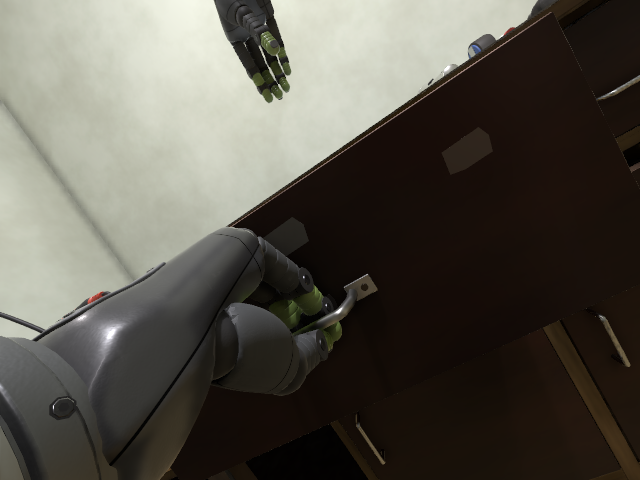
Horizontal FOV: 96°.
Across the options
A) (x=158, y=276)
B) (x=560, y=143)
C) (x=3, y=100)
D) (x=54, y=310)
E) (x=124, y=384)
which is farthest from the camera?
(x=3, y=100)

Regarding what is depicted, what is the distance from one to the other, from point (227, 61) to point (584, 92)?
1.042 m

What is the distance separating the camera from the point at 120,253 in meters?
1.134

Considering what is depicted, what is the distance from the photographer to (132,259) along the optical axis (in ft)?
3.717

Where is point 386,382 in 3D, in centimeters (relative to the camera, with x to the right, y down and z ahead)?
(4.7, 10.1, 20.3)

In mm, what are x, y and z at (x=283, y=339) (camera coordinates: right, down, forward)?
(-14, 37, 108)

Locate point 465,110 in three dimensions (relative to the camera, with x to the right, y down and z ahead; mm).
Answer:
(83, -74, 164)

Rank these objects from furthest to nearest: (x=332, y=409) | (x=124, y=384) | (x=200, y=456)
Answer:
(x=200, y=456)
(x=332, y=409)
(x=124, y=384)

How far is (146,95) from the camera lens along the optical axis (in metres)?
1.000

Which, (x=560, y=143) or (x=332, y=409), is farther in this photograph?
(x=332, y=409)

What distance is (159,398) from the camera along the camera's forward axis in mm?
65

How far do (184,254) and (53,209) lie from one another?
1282mm

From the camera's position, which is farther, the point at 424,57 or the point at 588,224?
the point at 424,57

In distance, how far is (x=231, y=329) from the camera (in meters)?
0.093

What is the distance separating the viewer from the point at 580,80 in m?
0.154

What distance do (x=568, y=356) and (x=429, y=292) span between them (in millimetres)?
464

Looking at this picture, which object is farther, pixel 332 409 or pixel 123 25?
pixel 123 25

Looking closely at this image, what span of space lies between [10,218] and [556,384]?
1.440m

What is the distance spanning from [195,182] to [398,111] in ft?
2.809

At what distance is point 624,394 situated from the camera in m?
0.467

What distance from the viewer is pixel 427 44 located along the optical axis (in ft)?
2.854

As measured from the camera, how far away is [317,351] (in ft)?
0.501

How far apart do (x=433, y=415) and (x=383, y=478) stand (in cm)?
17.1
